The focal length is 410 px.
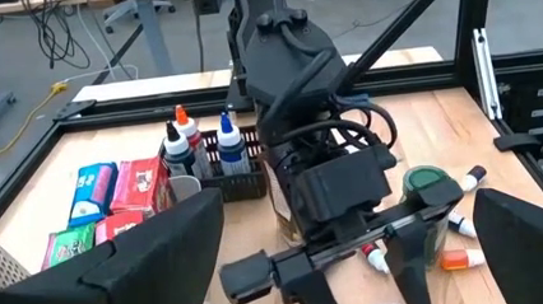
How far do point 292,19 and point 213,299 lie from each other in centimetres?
30.6

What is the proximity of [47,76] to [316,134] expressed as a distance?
10.971 ft

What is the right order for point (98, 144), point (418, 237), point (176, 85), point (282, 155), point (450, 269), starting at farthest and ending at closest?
1. point (176, 85)
2. point (98, 144)
3. point (450, 269)
4. point (282, 155)
5. point (418, 237)

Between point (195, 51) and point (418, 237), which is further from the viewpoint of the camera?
point (195, 51)

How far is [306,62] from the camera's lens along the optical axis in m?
0.270

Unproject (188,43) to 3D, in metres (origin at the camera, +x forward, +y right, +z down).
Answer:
(3.242, -0.636, -0.839)

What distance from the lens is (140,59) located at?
3158 mm

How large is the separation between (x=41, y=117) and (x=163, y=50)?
92.1cm

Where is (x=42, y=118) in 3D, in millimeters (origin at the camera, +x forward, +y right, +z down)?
(2685, -1401, -207)

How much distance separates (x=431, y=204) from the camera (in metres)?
0.285

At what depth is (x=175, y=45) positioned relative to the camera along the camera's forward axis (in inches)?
127.90

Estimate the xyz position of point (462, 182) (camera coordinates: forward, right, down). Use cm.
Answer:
(52.2, 25.1, 4.1)

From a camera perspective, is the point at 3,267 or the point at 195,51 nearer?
the point at 3,267

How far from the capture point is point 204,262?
0.097 m

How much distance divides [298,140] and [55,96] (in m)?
2.992

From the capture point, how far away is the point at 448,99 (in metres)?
0.683

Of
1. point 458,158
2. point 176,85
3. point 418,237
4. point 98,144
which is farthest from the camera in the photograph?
point 176,85

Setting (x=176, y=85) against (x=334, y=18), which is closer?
(x=176, y=85)

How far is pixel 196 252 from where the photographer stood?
0.302ft

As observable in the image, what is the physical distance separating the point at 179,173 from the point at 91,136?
298 mm

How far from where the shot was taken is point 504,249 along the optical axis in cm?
8.9

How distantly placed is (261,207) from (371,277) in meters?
0.173

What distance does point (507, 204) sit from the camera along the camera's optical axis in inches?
3.44
